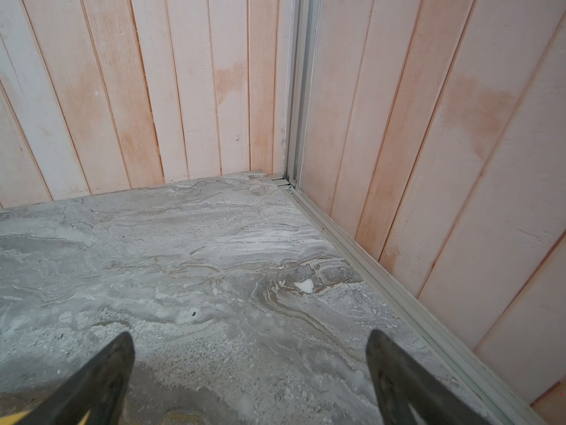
### How much farther from the viewer is the spot at [349, 330] than the spot at [130, 386] in cm? A rough figure will do.
7

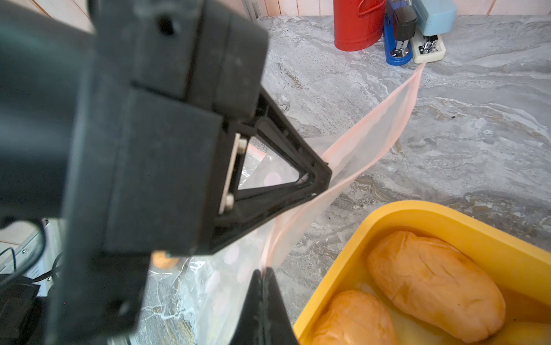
### How much farther from the viewer is the spot at [292, 148] than the spot at [249, 329] in cm? A rough figure will do.
3

